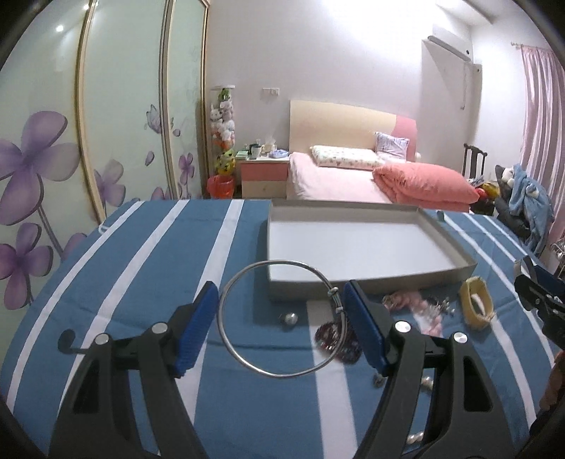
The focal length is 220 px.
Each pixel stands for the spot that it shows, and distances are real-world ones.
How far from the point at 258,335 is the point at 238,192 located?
2.043 meters

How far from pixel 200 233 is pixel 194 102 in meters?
1.872

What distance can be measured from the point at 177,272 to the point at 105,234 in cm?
22.9

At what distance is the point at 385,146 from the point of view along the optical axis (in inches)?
77.33

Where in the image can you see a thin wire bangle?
(246, 360)

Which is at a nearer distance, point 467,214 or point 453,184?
point 467,214

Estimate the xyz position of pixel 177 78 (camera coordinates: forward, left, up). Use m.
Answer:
(1.205, 0.791, 1.151)

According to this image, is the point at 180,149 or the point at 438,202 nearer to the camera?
the point at 438,202

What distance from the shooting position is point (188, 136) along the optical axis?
162.3cm

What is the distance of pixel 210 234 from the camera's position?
0.352 meters

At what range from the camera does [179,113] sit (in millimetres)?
1371

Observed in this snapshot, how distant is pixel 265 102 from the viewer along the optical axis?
1908 mm

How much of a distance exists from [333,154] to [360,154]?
0.973 feet

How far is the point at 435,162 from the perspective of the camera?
7.224 feet

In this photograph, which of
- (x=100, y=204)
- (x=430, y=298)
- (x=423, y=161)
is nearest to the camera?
(x=430, y=298)

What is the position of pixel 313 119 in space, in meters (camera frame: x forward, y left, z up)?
(1.951, -0.316, 1.105)

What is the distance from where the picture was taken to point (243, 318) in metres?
0.215

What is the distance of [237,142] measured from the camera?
2.102 meters

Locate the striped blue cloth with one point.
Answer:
(134, 282)
